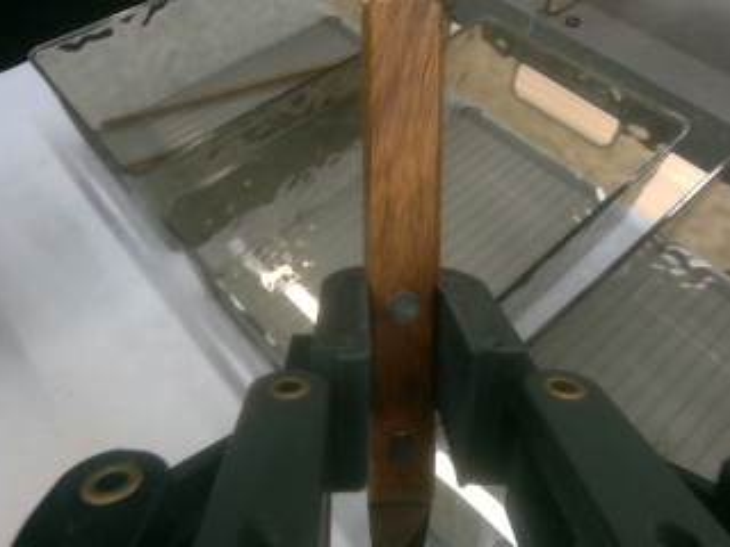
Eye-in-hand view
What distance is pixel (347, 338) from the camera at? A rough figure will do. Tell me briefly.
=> It's 69 mm away.
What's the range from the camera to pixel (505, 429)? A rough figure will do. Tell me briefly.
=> That's 69 mm.
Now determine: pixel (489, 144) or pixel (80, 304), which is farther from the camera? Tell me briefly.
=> I think pixel (489, 144).
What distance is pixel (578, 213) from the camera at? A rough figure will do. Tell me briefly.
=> Estimated at 348 mm.
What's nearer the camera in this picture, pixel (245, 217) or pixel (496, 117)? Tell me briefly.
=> Should be pixel (245, 217).
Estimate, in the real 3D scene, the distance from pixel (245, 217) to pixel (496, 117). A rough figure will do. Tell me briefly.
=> Around 218 mm.
